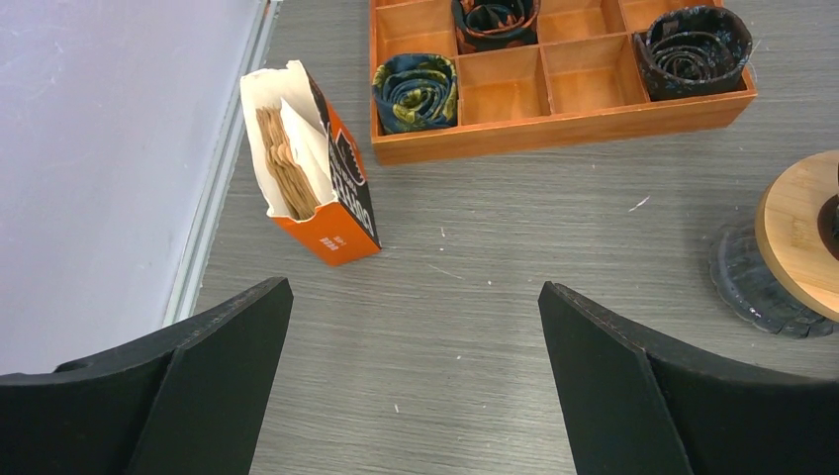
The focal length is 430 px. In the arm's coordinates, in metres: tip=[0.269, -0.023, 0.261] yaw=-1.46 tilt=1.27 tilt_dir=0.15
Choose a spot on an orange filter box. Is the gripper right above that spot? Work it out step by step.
Orange filter box: at (336, 233)
Going straight down, the gripper lands at: (451, 368)
Offset right in the image ≈ -0.086 m
Offset up in the image ≈ 0.097 m
Image right, in the arm's axes = (cos(yaw), sin(yaw)) = (cos(-1.46), sin(-1.46)) = (0.111, -0.994)
Image up, in the arm's axes = (-sin(yaw), cos(yaw)) = (0.994, 0.111)
Move = offset right × image right + offset up × image up = -0.086 × (0.111, -0.994) + 0.097 × (0.994, 0.111) = (0.087, 0.096) m
New position = tip + move = (0.269, -0.023) + (0.087, 0.096) = (0.356, 0.073) m
Length of the move = √(0.087² + 0.096²) = 0.130 m
Lined up (within 0.02 m)? 0.130 ≥ 0.02, so no
